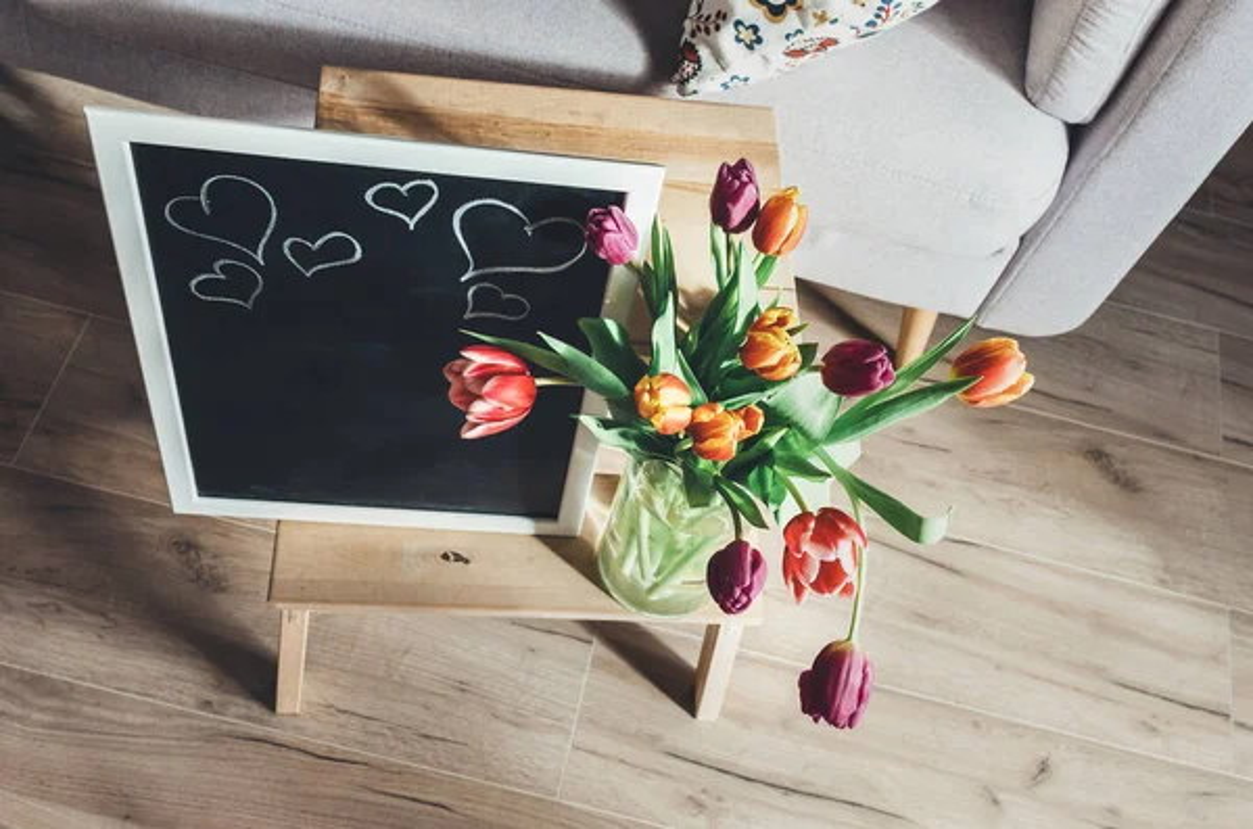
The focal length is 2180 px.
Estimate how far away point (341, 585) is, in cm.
207.0
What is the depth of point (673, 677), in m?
2.47
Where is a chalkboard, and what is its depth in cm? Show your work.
Pixel: (362, 324)
Edges: (115, 232), (579, 391)
Size in the image = √((579 − 115)² + (391 − 232)²) = 490 px
True size ≈ 43.6 cm
Distance = focal length × true size ÷ size in the image = 2180 × 43.6 ÷ 490 = 194.0 cm
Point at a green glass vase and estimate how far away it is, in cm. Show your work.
Pixel: (658, 541)
Edges: (658, 614), (660, 462)
Size in the image = √((660 − 658)² + (614 − 462)²) = 152 px
True size ≈ 14.1 cm
Distance = focal length × true size ÷ size in the image = 2180 × 14.1 ÷ 152 = 202.2 cm
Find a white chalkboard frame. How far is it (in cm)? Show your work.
Pixel: (349, 153)
Edges: (115, 245), (625, 320)
Size in the image = √((625 − 115)² + (320 − 245)²) = 515 px
True size ≈ 43.0 cm
Distance = focal length × true size ÷ size in the image = 2180 × 43.0 ÷ 515 = 182.0 cm
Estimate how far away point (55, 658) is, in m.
2.38
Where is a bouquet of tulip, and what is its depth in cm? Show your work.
Pixel: (742, 418)
Edges: (587, 239), (934, 539)
Size in the image = √((934 − 587)² + (539 − 239)²) = 459 px
True size ≈ 38.5 cm
Distance = focal length × true size ÷ size in the image = 2180 × 38.5 ÷ 459 = 182.9 cm
